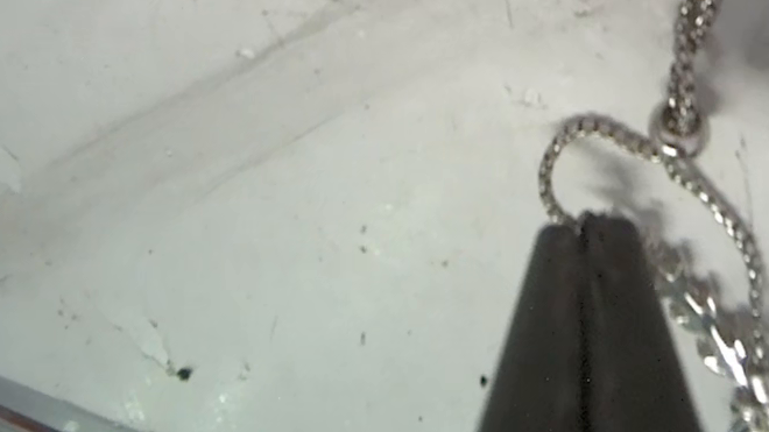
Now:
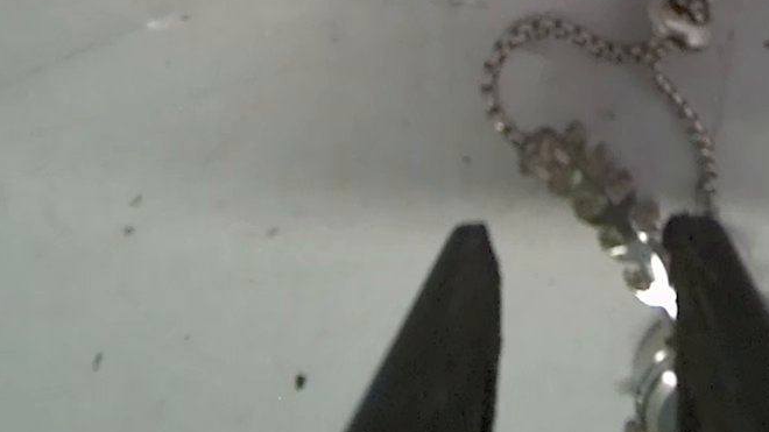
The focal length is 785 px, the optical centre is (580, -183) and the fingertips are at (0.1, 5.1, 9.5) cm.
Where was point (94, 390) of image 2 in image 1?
[366, 359]
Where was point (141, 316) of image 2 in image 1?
[381, 311]
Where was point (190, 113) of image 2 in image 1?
[382, 172]
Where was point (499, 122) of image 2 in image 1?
[548, 202]
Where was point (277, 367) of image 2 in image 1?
[468, 367]
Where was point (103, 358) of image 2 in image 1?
[366, 336]
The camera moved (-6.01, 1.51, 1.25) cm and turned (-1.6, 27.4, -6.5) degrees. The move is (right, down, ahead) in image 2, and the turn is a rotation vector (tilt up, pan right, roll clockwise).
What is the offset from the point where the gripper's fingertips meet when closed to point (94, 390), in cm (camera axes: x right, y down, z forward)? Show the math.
Same point in image 1: (366, 359)
Lens distortion: small
With the camera's turn undone = (366, 359) rotated by (1.6, -27.4, 6.5) degrees = (-221, 440)
Shift in x = -221 - 94 = -315 px
Pixels from centre = -221 - 580 = -801 px
Depth = (focal length · move right - pixels from centre · move ahead) / shift = (785 · (-6.01) - (-801) · 1.25) / (-315) = (-4717.85 - (-1001.25)) / (-315) = -3716.6 / (-315) = 11.8 cm
Right of the camera ≈ -7.3 cm
Down from the camera ≈ 8.1 cm
From the fingertips = (right, down, depth) - fingertips = (-7.3, 8.1, 11.8) - (0.1, 5.1, 9.5) = (-7.4, 3.0, 2.3) cm
Would the fingertips close on that exact spot? no
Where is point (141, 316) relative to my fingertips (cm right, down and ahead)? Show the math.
Same point in image 1: (381, 311)
Lens distortion: small
With the camera's turn undone = (381, 311) rotated by (1.6, -27.4, 6.5) degrees = (-188, 373)
Shift in x = -188 - 141 = -329 px
Pixels from centre = -188 - 580 = -768 px
Depth = (focal length · move right - pixels from centre · move ahead) / shift = (785 · (-6.01) - (-768) · 1.25) / (-329) = (-4717.85 - (-960)) / (-329) = -3757.85 / (-329) = 11.4 cm
Right of the camera ≈ -6.4 cm
Down from the camera ≈ 6.8 cm
From the fingertips = (right, down, depth) - fingertips = (-6.4, 6.8, 11.4) - (0.1, 5.1, 9.5) = (-6.5, 1.7, 1.9) cm
Would the fingertips close on that exact spot? no
